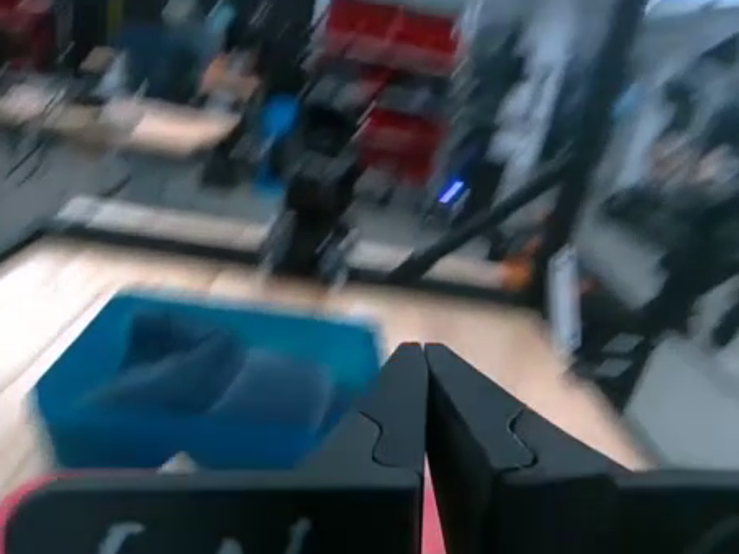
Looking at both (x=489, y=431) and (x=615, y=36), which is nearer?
(x=489, y=431)

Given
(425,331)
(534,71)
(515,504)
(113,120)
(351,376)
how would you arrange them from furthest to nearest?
(534,71) > (113,120) > (425,331) > (351,376) > (515,504)

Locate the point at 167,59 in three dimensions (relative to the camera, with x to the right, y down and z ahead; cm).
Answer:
(-117.1, -126.1, 308.6)

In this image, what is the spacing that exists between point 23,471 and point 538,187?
0.71m

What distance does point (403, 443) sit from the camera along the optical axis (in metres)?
0.07

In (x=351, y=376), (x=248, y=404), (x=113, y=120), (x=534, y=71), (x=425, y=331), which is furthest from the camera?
(x=534, y=71)

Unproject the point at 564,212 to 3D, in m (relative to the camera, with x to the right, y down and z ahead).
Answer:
(0.293, -0.097, 0.793)

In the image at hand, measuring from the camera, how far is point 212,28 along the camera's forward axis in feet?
12.00

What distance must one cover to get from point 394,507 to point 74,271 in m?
0.77

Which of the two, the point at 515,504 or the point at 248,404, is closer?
the point at 515,504

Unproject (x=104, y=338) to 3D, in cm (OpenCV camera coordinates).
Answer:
(-23.6, 5.5, 47.2)

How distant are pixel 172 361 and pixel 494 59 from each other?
3819mm

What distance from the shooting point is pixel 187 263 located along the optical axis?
78.7 cm

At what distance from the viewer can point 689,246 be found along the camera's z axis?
829 mm

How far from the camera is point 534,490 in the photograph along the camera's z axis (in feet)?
0.18

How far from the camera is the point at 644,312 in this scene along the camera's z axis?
848 millimetres

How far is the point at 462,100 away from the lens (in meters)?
3.80

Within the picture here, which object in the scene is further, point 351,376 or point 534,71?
point 534,71

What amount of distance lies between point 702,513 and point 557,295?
2.533 ft

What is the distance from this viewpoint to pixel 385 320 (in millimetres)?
718

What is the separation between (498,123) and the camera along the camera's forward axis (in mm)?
3806

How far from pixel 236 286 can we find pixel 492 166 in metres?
3.39
